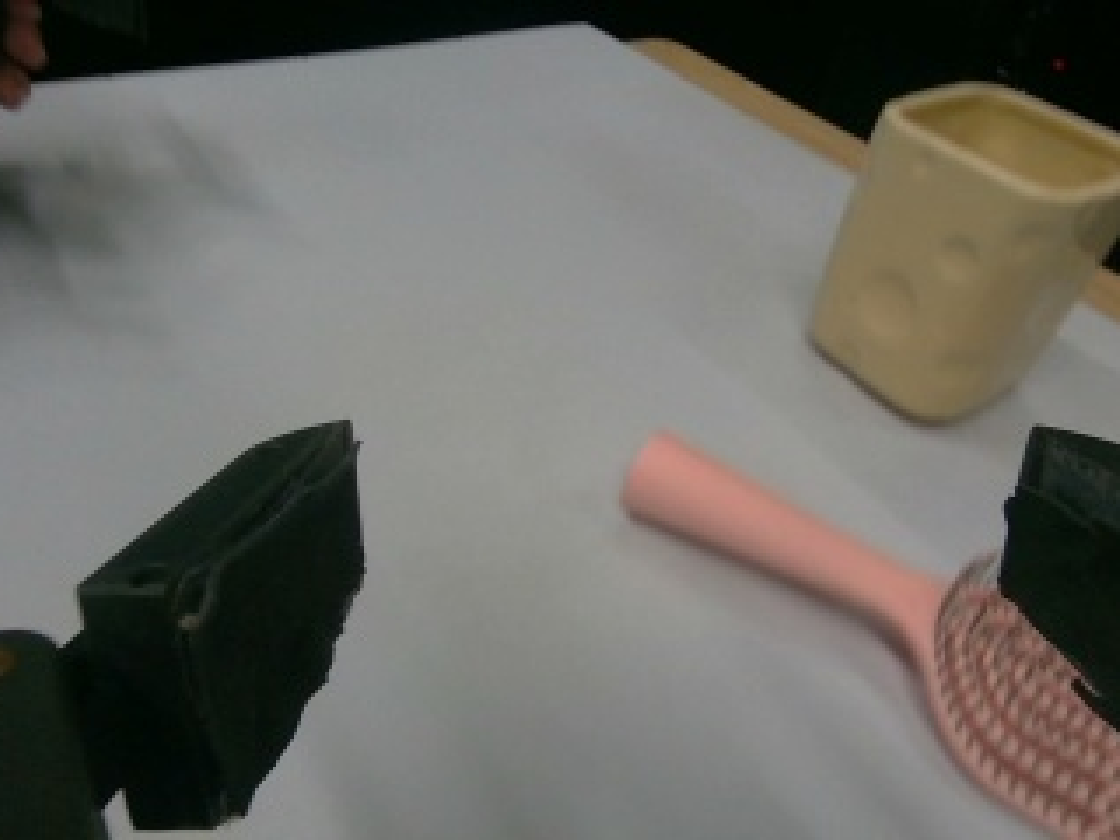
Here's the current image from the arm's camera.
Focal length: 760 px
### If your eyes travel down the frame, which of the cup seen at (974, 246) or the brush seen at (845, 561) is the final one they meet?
the brush

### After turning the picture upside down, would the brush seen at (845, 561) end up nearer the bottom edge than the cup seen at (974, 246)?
no

